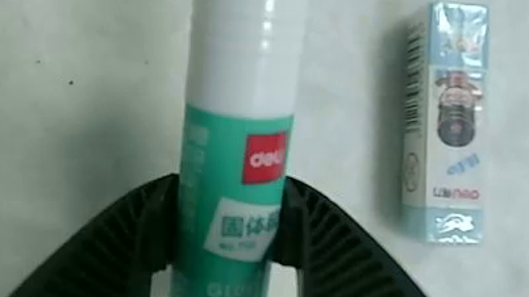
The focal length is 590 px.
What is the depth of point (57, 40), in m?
0.15
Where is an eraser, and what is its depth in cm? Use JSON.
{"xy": [445, 125], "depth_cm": 14.5}
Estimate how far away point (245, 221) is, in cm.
11.5
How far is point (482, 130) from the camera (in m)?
0.15
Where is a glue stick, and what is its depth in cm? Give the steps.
Position in the image: (234, 196)
Edges: (178, 194), (280, 203)
Apparent span = √((280 - 178)² + (203 - 194)²) = 102 px
Actual span ≈ 2.1 cm
Distance from the camera = focal length · actual span / apparent span = 590 · 2.1 / 102 = 12.1 cm
